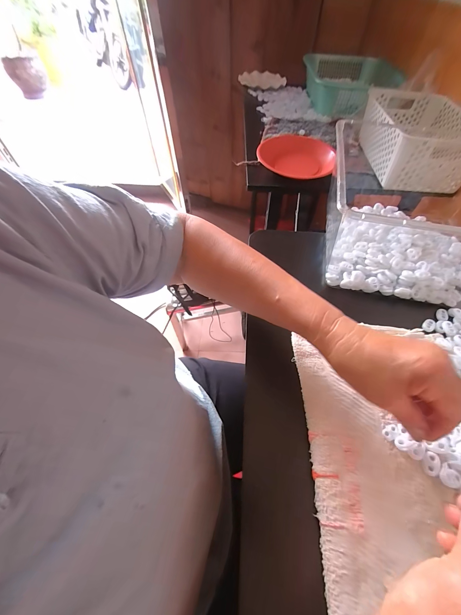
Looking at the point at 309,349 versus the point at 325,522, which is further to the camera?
the point at 309,349

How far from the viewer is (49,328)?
175 millimetres

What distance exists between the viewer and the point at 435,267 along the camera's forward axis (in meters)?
0.377

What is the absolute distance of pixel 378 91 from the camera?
644 mm

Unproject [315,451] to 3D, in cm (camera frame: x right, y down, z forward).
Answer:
(8.9, 14.8, 25.0)

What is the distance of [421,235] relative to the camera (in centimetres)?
41.3

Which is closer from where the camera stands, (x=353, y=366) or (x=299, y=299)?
(x=353, y=366)

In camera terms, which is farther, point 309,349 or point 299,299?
point 309,349

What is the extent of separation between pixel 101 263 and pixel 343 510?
0.310 metres

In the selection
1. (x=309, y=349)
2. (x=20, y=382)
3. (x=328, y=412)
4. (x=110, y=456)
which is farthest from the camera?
(x=309, y=349)

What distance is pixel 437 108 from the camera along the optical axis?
64.2 cm

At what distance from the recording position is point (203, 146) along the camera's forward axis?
1.429m

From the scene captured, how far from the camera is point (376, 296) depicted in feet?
1.232

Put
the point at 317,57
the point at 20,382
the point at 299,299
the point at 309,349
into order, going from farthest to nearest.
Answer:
the point at 317,57 → the point at 309,349 → the point at 299,299 → the point at 20,382

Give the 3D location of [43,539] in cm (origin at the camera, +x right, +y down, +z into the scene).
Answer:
(-9.6, 12.0, 13.9)

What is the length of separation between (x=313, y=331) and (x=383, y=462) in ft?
0.522

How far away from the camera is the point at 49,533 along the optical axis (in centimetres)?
14.1

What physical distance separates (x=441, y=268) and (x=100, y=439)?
50.2 cm

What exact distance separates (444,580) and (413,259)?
0.395 m

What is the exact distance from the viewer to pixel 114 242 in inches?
9.14

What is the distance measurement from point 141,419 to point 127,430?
0.012m

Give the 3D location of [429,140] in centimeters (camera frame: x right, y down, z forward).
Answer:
(38.5, -32.0, 44.9)

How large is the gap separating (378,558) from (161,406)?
22.7cm
